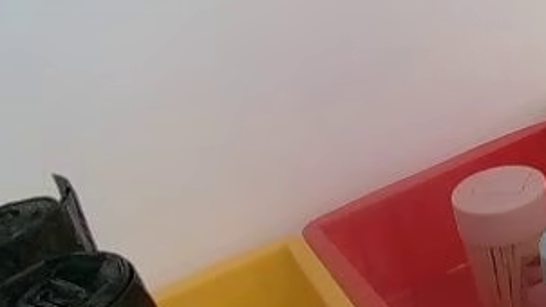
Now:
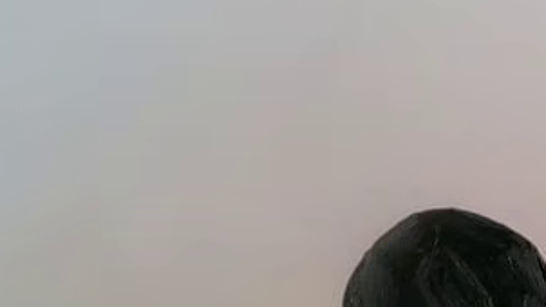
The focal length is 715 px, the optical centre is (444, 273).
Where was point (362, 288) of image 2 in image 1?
moved
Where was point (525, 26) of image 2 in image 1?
out of view
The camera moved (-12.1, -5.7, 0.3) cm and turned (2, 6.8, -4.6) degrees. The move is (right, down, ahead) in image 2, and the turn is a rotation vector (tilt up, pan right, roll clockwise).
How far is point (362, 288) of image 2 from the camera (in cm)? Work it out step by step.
In image 1: it moved, so can't triangulate
Depth by eye ≈ 14.3 cm
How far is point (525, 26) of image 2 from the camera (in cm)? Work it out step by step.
In image 1: out of view, so can't triangulate
Depth by eye ≈ 41.8 cm
